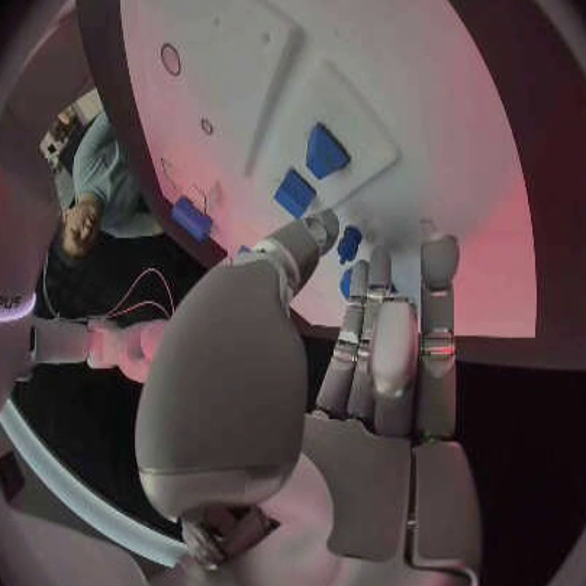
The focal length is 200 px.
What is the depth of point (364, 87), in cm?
6.3
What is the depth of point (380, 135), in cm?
7.4
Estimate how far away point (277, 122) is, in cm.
9.9
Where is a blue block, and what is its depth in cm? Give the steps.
Position in the image: (325, 154)
Opposite edges: (309, 135), (336, 171)
Size in pixels = sqrt((336 - 309)^2 + (171 - 135)^2) = 45 px
True size: about 2.0 cm
Depth = focal length * true size / size in pixels = 200 * 2.0 / 45 = 8.9 cm
